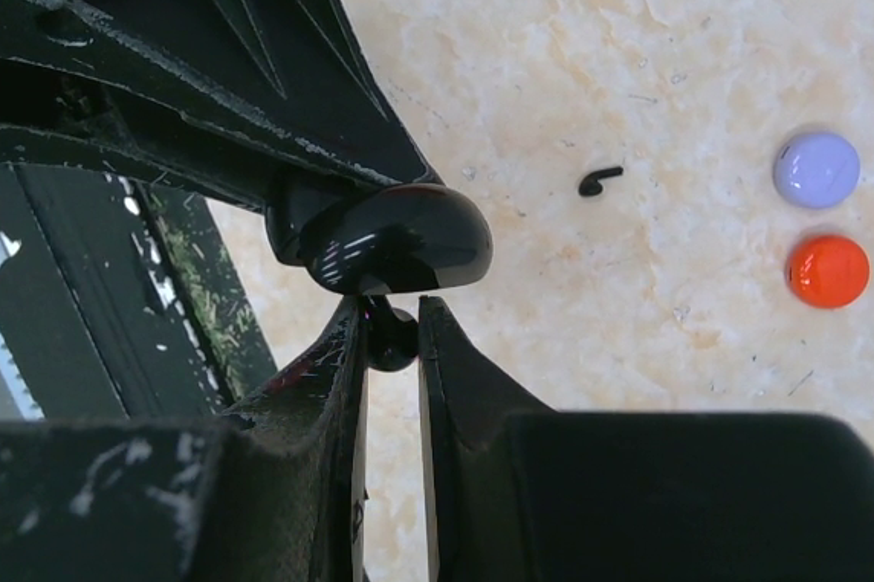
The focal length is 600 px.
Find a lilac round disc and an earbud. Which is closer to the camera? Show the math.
Lilac round disc: at (816, 170), depth ≈ 37.0 cm
Earbud: at (405, 239), depth ≈ 11.9 cm
Comparison: 11.9 < 37.0
Closer to the camera: earbud
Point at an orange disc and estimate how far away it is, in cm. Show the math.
Position in the image: (830, 265)
Endpoints: (787, 271), (868, 271)
Span in pixels = 868 − 787 = 81 px
Actual span ≈ 4.9 cm
Distance = focal length × actual span / span in pixels = 600 × 4.9 / 81 = 36.3 cm
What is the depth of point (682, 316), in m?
0.40
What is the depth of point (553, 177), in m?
0.39
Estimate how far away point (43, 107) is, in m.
0.13
